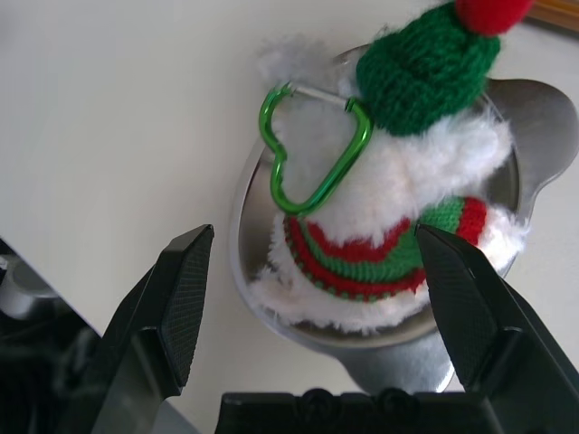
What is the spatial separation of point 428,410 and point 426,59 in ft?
0.277

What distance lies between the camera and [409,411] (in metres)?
0.062

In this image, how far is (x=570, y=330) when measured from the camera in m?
0.159

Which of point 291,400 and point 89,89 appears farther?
point 89,89

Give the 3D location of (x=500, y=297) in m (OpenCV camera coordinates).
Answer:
(0.044, 0.017, 0.073)

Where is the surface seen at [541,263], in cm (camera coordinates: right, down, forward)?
(11.8, 2.2, 16.2)

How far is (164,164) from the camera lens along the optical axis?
9.81 inches

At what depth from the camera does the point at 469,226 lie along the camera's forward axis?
132mm

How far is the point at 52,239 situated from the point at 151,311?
25.0cm

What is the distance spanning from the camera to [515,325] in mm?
67

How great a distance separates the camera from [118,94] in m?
0.276

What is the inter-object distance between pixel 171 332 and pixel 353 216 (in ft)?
0.252

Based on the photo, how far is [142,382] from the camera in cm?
6.8

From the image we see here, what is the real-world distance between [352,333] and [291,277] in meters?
0.035

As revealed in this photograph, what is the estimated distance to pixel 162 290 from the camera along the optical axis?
0.245 feet

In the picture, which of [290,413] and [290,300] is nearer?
[290,413]

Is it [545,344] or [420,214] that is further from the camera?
[420,214]

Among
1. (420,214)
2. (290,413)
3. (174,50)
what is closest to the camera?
(290,413)

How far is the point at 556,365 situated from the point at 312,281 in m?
0.100

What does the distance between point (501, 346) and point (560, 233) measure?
0.405ft

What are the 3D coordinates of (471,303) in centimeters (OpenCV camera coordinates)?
(4.1, 1.9, 7.7)

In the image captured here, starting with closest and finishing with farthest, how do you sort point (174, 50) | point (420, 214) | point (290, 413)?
point (290, 413)
point (420, 214)
point (174, 50)

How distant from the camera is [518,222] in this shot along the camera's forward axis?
14.9cm
